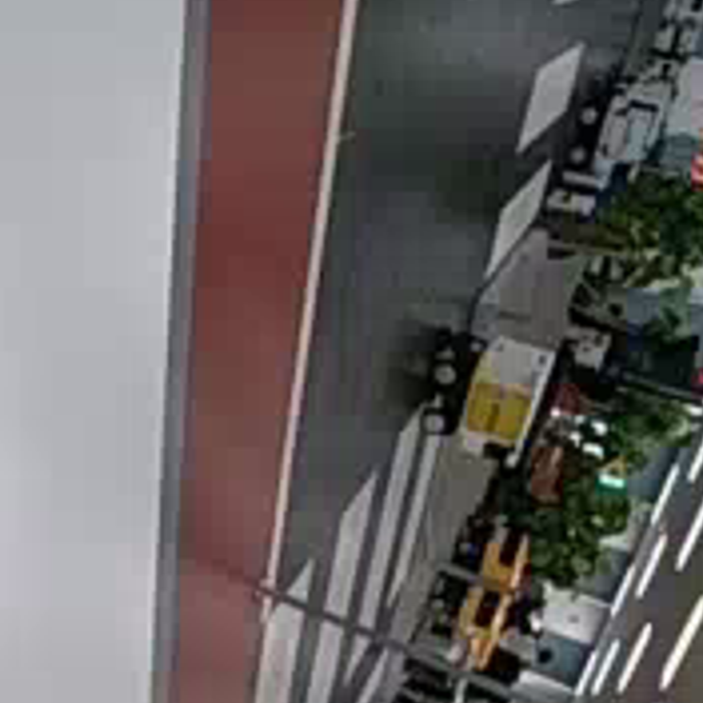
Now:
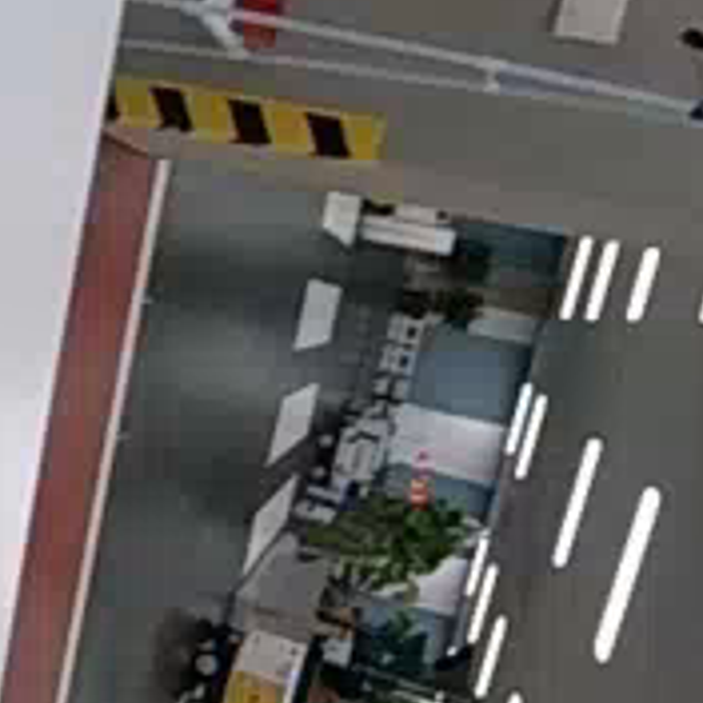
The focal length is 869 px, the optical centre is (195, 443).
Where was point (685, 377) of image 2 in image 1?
out of view
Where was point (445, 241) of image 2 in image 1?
out of view
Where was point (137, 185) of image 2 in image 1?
out of view
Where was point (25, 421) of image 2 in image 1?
[141, 170]
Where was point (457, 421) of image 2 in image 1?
out of view
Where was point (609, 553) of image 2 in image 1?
out of view
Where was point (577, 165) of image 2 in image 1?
out of view
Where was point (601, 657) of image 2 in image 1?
out of view
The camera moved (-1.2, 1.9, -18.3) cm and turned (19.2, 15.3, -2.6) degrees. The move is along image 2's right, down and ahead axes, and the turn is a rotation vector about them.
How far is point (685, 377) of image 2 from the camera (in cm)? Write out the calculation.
Same point in image 1: out of view, so can't triangulate
Depth by eye ≈ 595.4 cm
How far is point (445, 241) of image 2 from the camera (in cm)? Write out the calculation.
Same point in image 1: out of view, so can't triangulate
Depth by eye ≈ 882.7 cm
